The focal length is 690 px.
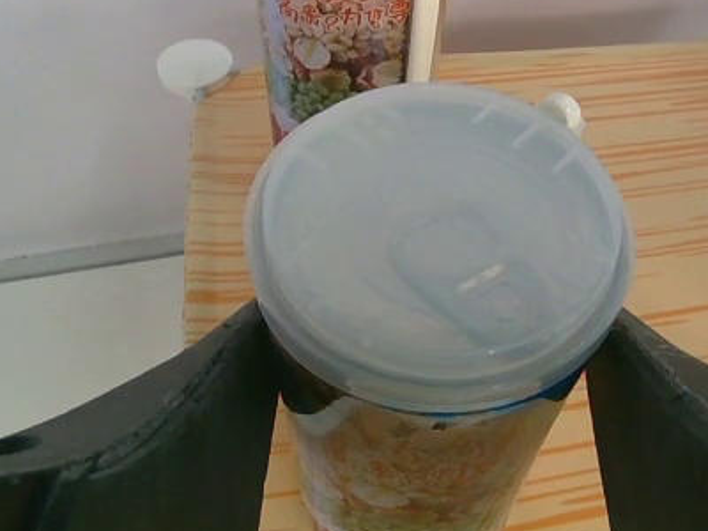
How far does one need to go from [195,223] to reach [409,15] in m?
0.130

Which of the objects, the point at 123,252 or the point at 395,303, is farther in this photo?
the point at 123,252

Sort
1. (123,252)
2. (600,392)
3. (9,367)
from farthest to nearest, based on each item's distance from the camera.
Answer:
(123,252), (9,367), (600,392)

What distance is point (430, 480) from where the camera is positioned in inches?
5.03

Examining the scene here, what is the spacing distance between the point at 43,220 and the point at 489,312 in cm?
61.6

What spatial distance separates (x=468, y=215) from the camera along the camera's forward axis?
0.113 m

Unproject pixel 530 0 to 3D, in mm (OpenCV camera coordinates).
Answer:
(139, -210, 524)

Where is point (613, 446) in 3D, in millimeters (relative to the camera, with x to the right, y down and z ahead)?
(46, 33, 120)

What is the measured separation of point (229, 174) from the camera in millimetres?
307

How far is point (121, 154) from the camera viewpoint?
59.2 cm

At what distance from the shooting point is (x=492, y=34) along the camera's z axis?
0.546 m

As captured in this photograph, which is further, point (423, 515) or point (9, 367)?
point (9, 367)

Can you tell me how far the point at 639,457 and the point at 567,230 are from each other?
3.8 cm

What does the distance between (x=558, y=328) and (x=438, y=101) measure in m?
0.051

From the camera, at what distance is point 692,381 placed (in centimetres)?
9.2

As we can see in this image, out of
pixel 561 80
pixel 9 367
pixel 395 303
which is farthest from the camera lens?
pixel 9 367

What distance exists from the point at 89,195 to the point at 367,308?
0.575m

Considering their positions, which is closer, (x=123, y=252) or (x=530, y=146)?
(x=530, y=146)

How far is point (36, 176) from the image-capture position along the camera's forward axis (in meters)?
0.599

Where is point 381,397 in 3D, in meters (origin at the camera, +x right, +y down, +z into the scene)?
(0.004, 0.019, 0.104)

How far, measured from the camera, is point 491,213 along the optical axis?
0.114 meters

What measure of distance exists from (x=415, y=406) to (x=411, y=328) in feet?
0.039

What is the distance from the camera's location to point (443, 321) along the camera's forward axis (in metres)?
0.102
